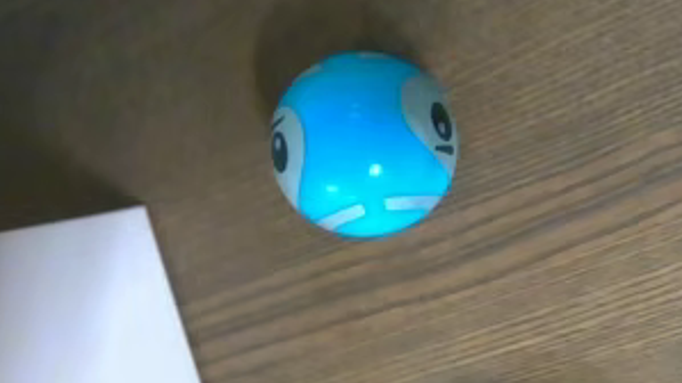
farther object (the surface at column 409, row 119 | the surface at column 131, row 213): The surface at column 131, row 213
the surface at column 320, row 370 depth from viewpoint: 12.1 inches
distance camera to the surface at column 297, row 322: 12.2 inches
